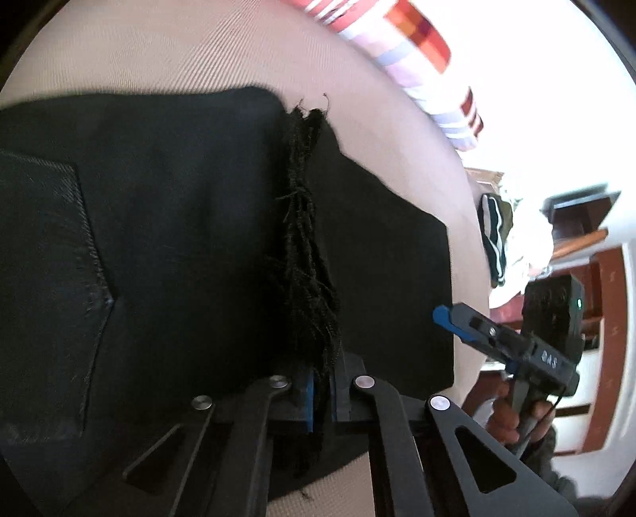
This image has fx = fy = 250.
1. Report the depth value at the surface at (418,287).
About 23.4 centimeters.
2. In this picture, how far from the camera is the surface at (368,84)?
Roughly 29.0 centimeters from the viewpoint.
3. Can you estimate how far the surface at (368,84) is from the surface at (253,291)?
I get 35.9 centimeters.
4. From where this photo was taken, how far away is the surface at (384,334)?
I'd say 19.2 centimeters.
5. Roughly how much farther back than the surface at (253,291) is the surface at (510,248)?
Looks like 73.1 centimeters.
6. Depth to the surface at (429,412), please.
Roughly 6.0 centimeters from the viewpoint.
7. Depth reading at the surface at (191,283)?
Somewhere near 9.9 centimeters.
